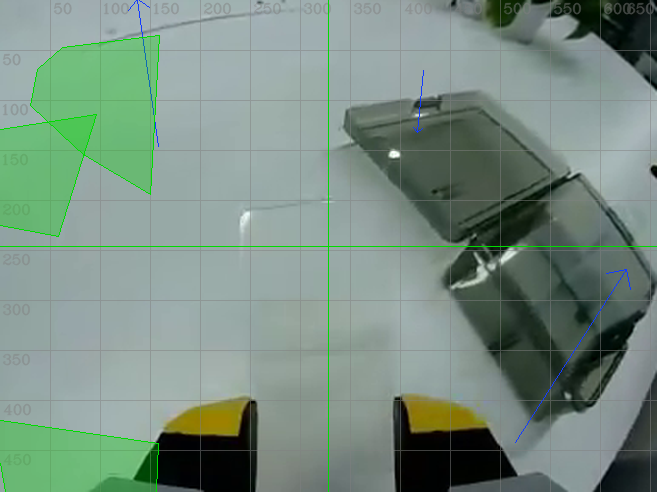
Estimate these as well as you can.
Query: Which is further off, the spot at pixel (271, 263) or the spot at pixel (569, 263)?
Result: The spot at pixel (569, 263) lies farther out.
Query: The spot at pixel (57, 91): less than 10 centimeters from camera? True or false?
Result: false
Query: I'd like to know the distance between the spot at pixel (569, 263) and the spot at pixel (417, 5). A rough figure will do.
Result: It comes to 50 centimeters.
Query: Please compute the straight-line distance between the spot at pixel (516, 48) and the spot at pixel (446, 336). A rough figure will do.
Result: I get 58 centimeters.
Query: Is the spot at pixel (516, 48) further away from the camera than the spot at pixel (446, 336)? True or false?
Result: true
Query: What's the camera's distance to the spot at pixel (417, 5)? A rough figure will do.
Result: Close to 50 centimeters.
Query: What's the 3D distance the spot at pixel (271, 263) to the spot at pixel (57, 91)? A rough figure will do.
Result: Somewhere around 27 centimeters.
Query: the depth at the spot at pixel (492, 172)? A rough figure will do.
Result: Roughly 24 centimeters from the viewpoint.
